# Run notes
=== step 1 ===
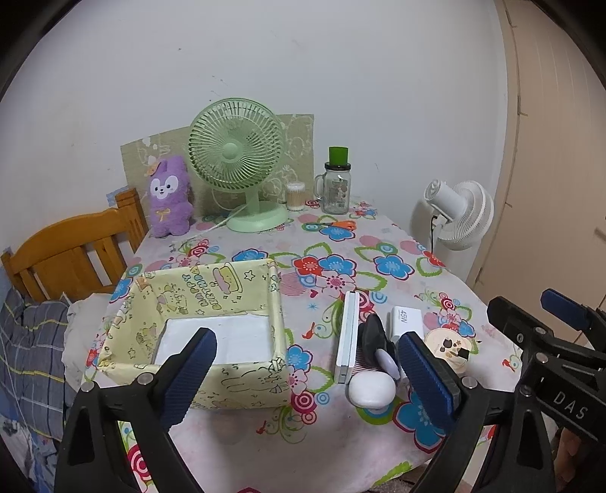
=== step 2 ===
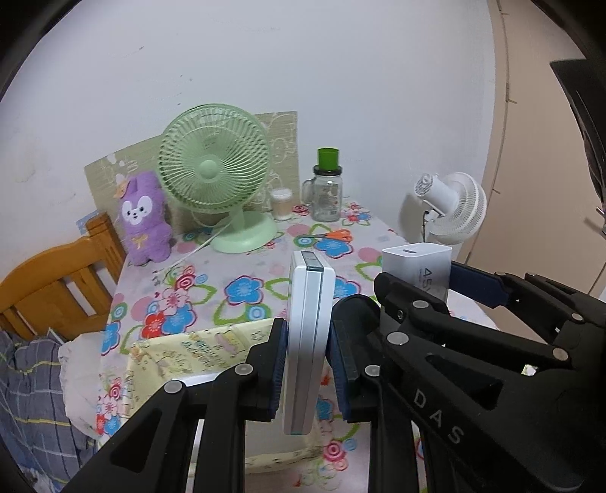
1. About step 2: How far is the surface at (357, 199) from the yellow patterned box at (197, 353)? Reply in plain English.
Measured in 3D, the distance from the surface at (357, 199) to the yellow patterned box at (197, 353) is 700 millimeters.
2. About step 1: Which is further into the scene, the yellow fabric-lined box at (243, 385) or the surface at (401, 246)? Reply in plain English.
Seen from the camera, of the yellow fabric-lined box at (243, 385) and the surface at (401, 246) the further one is the surface at (401, 246).
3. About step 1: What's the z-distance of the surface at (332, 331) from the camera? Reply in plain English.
Relative to the camera, the surface at (332, 331) sits at a depth of 318 millimeters.
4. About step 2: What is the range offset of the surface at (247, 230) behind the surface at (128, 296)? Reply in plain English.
Subtracting the depth of the surface at (128, 296) from that of the surface at (247, 230) gives 140 millimeters.
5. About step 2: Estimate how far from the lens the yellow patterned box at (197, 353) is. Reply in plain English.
The yellow patterned box at (197, 353) has a depth from the camera of 245 millimeters.
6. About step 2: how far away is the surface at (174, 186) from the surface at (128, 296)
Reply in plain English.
The surface at (174, 186) lies at a distance from the surface at (128, 296) of about 264 millimeters.
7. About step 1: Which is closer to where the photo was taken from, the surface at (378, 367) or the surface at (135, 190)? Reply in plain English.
Checking the surface at (378, 367) against the surface at (135, 190), the one with less depth is the surface at (378, 367).
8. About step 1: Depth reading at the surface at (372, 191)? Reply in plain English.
The z-distance from the camera to the surface at (372, 191) is 795 millimeters.
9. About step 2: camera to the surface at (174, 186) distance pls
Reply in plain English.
Relative to the camera, the surface at (174, 186) sits at a depth of 367 millimeters.
